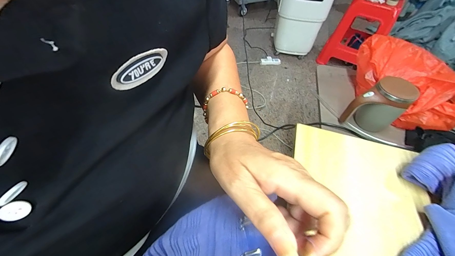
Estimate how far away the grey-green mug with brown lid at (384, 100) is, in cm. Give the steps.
Endpoints: (338, 121), (419, 91)
Physical size ~ 23.2 cm
Size in the image = sqrt((419 - 338)**2 + (121 - 91)**2) = 86 px
Focal length ~ 200 px
Distance from the camera = focal length * physical size / size in the image = 200 * 23.2 / 86 = 54.0 cm
